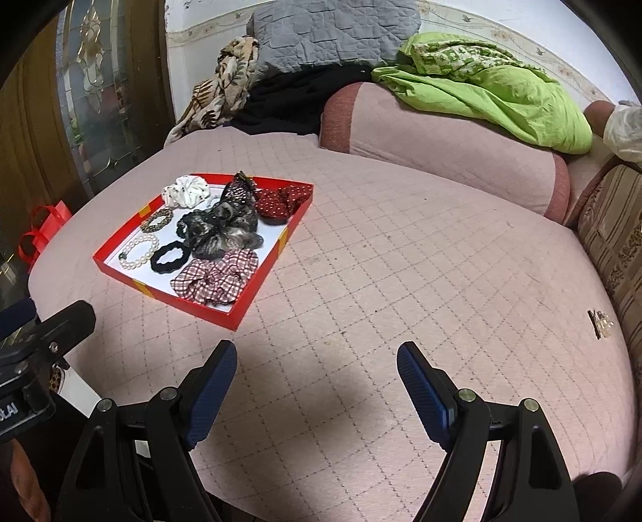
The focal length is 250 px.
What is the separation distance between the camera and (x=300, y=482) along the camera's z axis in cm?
14.1

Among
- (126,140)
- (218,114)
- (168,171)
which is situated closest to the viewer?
(168,171)

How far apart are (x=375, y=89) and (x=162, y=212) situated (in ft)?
2.051

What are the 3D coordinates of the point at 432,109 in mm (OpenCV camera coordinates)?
(292, -428, 473)

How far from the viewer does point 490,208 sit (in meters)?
0.442

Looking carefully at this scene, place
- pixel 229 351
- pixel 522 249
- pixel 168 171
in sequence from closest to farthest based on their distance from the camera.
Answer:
pixel 229 351, pixel 522 249, pixel 168 171

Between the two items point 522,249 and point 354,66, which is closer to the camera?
point 522,249

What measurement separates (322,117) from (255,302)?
62.1 centimetres

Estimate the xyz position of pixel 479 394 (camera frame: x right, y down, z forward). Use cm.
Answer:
(16.0, 11.5, 18.7)

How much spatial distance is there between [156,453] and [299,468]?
0.149 metres

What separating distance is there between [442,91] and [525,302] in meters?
0.528

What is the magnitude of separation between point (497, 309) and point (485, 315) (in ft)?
0.087

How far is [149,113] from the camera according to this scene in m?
0.768

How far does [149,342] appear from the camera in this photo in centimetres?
21.0

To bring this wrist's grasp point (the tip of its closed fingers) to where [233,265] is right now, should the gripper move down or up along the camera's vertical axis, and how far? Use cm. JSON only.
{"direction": "up", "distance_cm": 4.9}

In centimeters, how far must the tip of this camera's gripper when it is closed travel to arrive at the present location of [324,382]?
8.7

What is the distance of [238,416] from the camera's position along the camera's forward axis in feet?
0.575

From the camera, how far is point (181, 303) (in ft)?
0.737

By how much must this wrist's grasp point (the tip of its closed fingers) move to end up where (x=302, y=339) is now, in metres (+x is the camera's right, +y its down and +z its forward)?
(-0.015, 0.021, 0.099)

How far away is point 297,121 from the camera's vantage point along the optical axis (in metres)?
0.654

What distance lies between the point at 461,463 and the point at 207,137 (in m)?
0.886

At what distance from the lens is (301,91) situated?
589mm

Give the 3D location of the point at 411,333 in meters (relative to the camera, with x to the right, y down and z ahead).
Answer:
(0.096, 0.056, 0.238)

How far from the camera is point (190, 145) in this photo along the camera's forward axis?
2.055 feet

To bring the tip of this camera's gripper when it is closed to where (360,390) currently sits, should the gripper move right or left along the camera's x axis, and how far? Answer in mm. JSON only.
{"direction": "right", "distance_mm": 36}

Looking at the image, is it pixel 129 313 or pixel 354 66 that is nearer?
pixel 129 313
